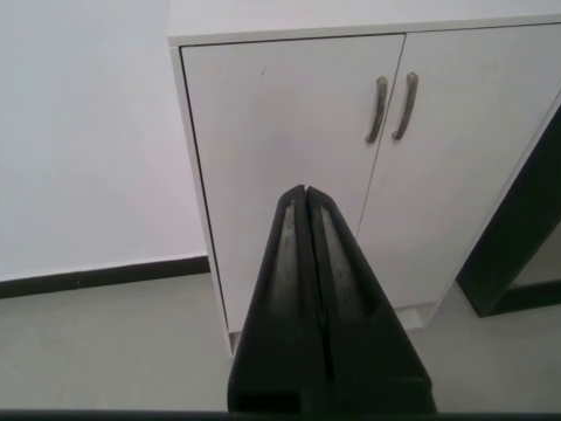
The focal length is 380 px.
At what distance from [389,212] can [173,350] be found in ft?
2.01

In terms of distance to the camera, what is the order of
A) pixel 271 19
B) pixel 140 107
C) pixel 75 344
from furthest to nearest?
pixel 75 344 → pixel 140 107 → pixel 271 19

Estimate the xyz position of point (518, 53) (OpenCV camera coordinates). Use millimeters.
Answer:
(275, -182, 448)

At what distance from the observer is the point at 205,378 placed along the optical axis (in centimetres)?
86.2

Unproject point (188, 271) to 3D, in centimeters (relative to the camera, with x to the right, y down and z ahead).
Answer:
(-24.6, 16.4, 102.6)

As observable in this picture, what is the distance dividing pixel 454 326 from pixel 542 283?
0.737ft

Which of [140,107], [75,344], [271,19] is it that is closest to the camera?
[271,19]

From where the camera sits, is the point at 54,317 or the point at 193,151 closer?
the point at 193,151

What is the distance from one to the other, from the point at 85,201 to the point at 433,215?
2.275 ft

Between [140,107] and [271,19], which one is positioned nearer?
[271,19]

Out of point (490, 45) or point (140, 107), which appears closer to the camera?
point (490, 45)

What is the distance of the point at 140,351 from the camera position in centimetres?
89.8

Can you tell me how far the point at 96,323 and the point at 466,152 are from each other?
2.940 feet

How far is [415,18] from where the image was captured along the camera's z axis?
0.40 meters

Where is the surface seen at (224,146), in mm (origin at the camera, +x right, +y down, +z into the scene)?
(-65, -75, 452)

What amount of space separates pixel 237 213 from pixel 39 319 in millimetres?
730

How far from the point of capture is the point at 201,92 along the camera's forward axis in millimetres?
400

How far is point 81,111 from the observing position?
67.9 cm

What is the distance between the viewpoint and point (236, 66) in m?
0.39

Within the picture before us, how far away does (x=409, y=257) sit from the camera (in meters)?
0.71

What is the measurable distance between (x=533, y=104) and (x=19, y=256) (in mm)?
1054

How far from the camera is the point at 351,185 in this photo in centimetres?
54.6

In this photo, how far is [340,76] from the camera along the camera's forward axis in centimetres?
42.2
